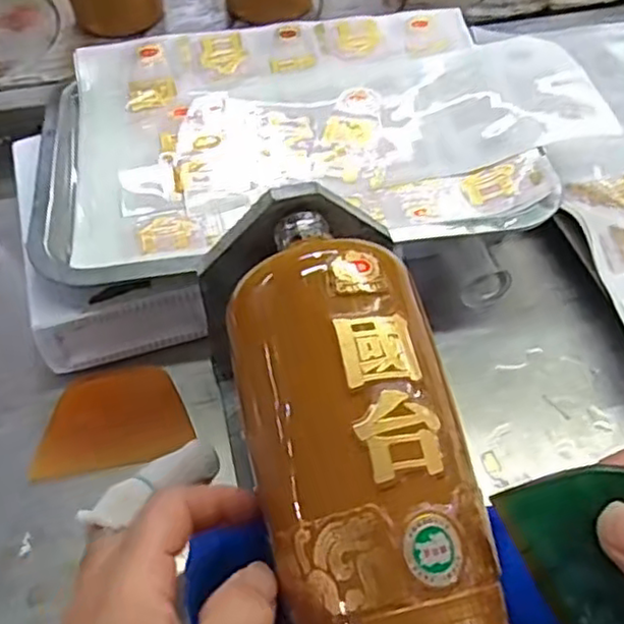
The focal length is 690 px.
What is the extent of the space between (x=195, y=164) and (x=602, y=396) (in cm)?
28.0

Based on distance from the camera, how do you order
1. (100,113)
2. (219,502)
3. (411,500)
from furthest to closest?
(100,113) > (219,502) > (411,500)

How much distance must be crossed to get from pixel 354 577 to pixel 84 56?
1.303 ft

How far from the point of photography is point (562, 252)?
458 millimetres

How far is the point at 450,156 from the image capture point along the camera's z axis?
17.04 inches

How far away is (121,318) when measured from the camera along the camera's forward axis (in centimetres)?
38.0

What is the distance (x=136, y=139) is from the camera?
0.445 meters

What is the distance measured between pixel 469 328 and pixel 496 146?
0.376 ft

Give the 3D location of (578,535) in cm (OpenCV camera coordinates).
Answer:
(9.1, 7.6, 23.6)

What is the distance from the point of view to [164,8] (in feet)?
1.929

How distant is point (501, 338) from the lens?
42.1cm

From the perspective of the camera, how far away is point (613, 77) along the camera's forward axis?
0.532 m

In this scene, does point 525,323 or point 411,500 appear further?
point 525,323

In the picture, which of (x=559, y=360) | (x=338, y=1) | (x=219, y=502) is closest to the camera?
(x=219, y=502)

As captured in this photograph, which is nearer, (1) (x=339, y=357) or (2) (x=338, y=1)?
(1) (x=339, y=357)

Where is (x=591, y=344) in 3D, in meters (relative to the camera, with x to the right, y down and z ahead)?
(0.167, 0.019, 0.415)

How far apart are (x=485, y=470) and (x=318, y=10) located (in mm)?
426

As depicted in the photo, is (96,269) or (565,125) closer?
(96,269)

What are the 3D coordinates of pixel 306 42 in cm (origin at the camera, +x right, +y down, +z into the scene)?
(-0.4, -19.2, 49.0)

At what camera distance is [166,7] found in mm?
590

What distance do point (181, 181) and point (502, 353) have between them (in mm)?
222

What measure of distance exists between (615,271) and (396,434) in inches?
9.70

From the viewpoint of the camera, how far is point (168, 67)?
0.475 metres
